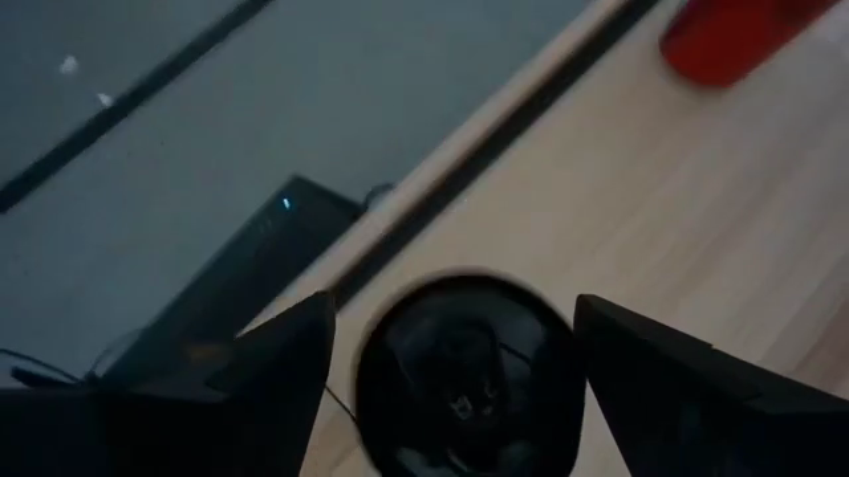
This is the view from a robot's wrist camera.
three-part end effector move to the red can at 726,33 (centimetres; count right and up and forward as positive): 16.3, 8.6, 17.8
